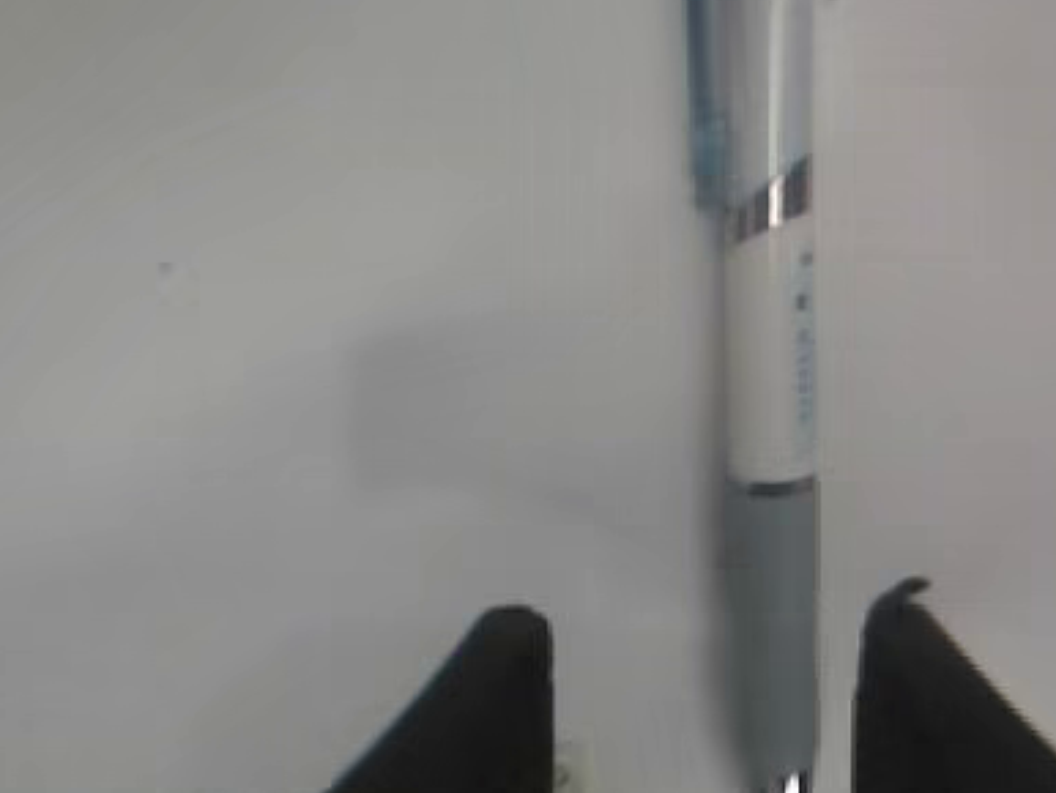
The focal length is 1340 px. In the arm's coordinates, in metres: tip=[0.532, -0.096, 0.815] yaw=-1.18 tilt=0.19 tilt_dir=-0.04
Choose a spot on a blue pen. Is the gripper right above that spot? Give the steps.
Blue pen: at (770, 367)
Going straight down, the gripper lands at: (666, 506)
Error right in the picture ≈ 0.013 m
Error up in the picture ≈ 0.019 m
Picture right, in the arm's axes = (cos(yaw), sin(yaw)) = (cos(-1.18), sin(-1.18)) = (0.381, -0.925)
Picture up, in the arm's axes = (-sin(yaw), cos(yaw)) = (0.925, 0.381)
Move = error right * picture right + error up * picture up = 0.013 * (0.381, -0.925) + 0.019 * (0.925, 0.381) = (0.023, -0.005) m
New position = tip + move = (0.532, -0.096) + (0.023, -0.005) = (0.555, -0.101) m
Length of the move = sqrt(0.023^2 + (-0.005)^2) = 0.024 m
Lined up (within 0.02 m)? 0.024 >= 0.02, so no
